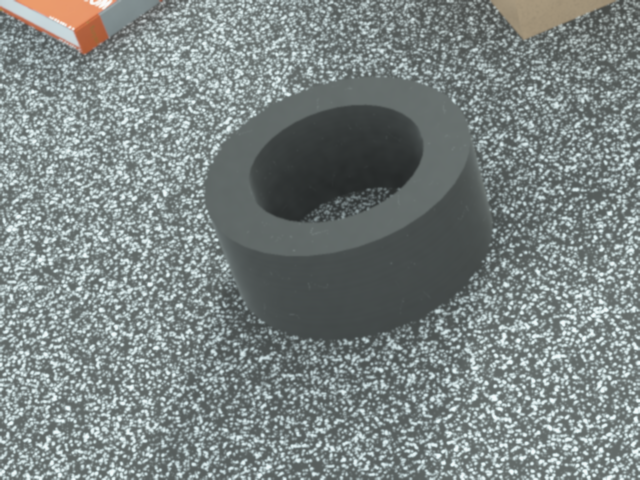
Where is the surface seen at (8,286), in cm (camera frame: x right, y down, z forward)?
(-14.4, 2.1, 81.2)

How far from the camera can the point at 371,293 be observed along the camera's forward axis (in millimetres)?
711

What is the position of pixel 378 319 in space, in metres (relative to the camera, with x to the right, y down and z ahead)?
(0.024, 0.033, 0.720)

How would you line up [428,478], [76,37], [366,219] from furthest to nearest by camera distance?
1. [76,37]
2. [366,219]
3. [428,478]

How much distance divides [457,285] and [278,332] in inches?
3.07

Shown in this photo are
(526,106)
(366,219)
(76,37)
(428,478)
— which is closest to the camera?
(428,478)

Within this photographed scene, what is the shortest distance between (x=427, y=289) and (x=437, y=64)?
6.79 inches

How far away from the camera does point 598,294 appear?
2.326 ft

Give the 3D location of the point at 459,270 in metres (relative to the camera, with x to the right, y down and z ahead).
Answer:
(0.058, 0.013, 0.727)

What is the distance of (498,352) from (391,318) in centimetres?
4.9

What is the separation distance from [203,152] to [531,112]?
160 millimetres

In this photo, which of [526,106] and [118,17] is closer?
[526,106]

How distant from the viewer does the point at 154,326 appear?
765 millimetres

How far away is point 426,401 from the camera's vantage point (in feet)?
2.26

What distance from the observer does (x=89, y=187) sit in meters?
0.85

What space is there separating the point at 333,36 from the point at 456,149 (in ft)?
0.63

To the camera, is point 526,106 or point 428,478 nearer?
point 428,478

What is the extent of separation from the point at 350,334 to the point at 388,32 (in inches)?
8.54

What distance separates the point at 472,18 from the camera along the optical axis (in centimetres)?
87.7

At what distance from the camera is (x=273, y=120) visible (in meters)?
0.77

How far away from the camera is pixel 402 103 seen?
0.76 meters

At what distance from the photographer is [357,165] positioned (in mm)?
789

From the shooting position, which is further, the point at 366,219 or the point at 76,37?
the point at 76,37
